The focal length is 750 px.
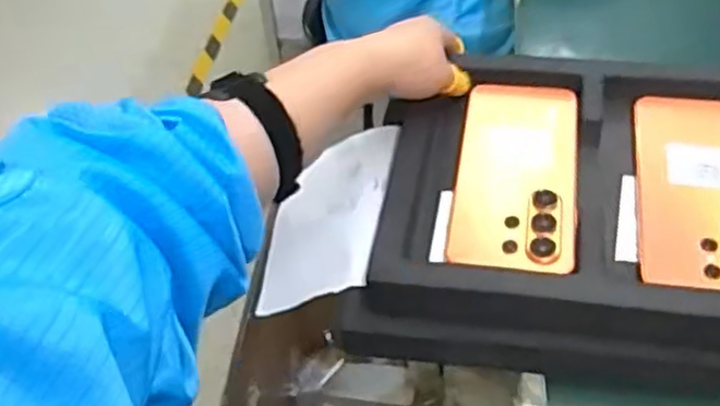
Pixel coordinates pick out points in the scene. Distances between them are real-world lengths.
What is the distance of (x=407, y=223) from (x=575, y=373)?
0.449 ft

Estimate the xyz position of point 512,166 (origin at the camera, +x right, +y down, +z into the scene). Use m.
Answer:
(0.102, -0.025, 0.502)

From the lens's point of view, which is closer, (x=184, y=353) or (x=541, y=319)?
(x=184, y=353)

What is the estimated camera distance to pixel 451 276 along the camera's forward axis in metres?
0.43

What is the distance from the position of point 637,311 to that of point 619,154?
0.453 ft

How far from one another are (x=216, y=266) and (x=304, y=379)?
2.751 feet

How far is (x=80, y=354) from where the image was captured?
9.91 inches

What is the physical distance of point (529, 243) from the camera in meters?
0.46

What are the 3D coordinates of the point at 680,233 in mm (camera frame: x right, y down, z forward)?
(195, 18, 454)

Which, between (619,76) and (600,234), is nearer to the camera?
(600,234)

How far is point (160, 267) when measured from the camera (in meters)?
0.32

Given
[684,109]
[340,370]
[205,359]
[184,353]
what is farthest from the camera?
[340,370]

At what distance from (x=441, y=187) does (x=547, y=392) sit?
147 mm

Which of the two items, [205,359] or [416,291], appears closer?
[416,291]

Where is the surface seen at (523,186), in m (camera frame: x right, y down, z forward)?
(0.106, -0.011, 0.487)

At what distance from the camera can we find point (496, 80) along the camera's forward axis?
22.11 inches

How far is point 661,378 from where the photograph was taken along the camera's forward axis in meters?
0.43

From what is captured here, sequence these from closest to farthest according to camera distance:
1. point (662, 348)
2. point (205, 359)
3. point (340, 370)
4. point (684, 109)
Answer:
point (662, 348), point (684, 109), point (205, 359), point (340, 370)

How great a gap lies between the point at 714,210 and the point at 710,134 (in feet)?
0.23

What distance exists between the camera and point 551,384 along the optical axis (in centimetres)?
45.1

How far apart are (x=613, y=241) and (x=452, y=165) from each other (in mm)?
117

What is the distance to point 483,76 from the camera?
561 millimetres

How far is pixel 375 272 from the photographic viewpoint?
44.9cm
